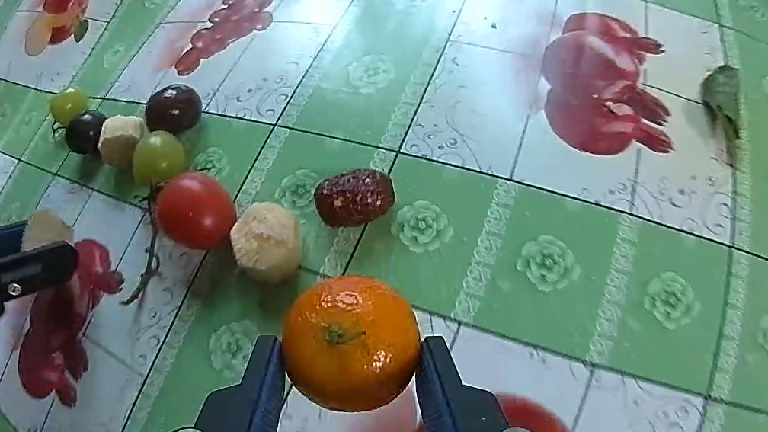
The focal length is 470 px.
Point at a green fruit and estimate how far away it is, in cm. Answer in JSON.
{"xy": [157, 156], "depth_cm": 20.2}
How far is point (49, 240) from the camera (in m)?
0.189
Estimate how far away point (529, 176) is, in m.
0.172
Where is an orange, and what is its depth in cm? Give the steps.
Position in the image: (347, 331)
Edge pixels: (282, 343), (419, 343)
Size in pixels = 419 - 282 = 137 px
True size: about 3.4 cm
Distance = focal length * true size / size in pixels = 470 * 3.4 / 137 = 11.7 cm
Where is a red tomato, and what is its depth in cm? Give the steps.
Position in the image: (195, 211)
Edge pixels: (178, 243), (212, 178)
Size in pixels = sqrt((212 - 178)^2 + (243 - 178)^2) = 73 px
True size: about 3.0 cm
Distance = focal length * true size / size in pixels = 470 * 3.0 / 73 = 19.3 cm
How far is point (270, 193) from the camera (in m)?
0.201
